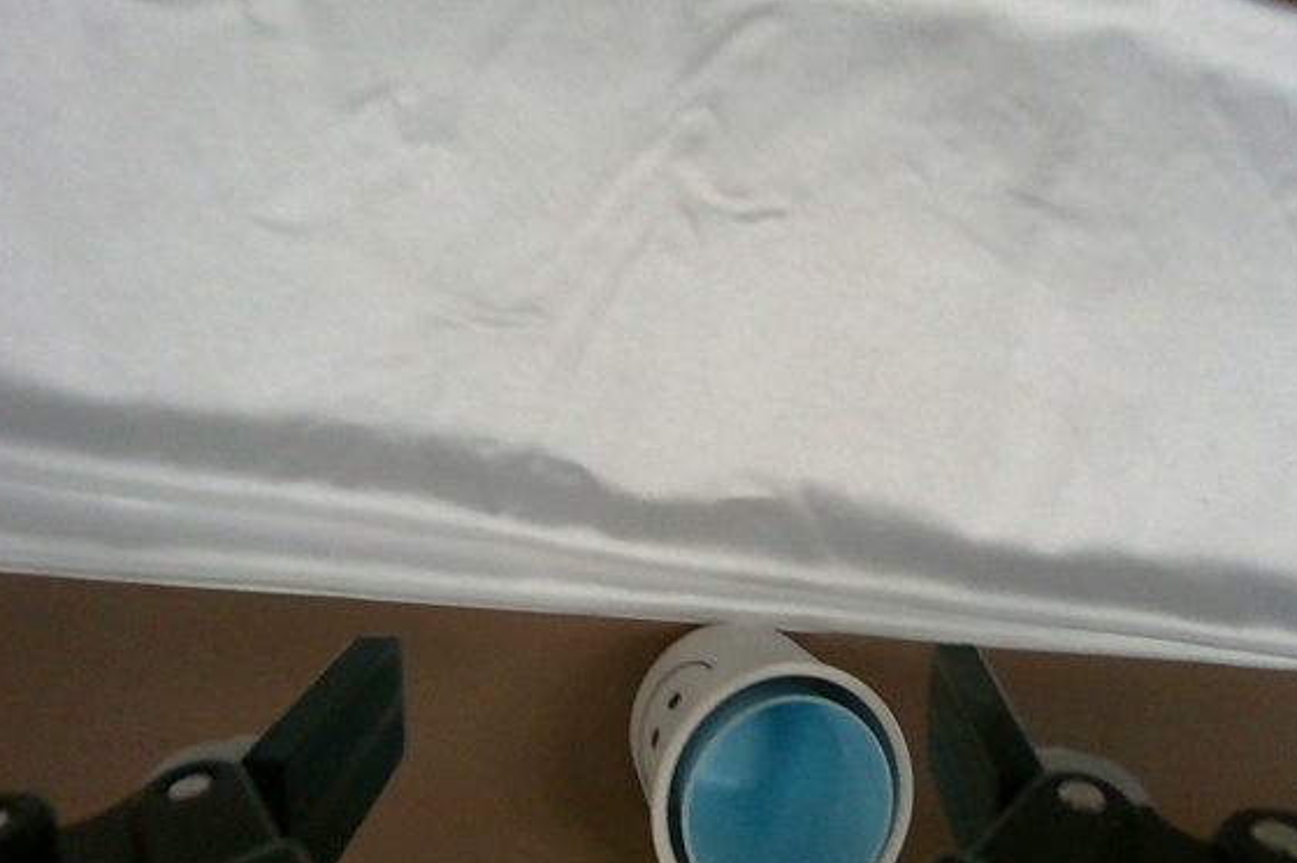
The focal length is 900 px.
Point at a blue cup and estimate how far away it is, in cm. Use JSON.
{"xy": [822, 762], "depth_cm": 32.7}
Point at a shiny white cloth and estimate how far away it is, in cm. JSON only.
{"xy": [534, 196], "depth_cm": 38.4}
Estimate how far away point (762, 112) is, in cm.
41.1
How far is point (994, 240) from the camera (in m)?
0.436
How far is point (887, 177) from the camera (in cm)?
42.4
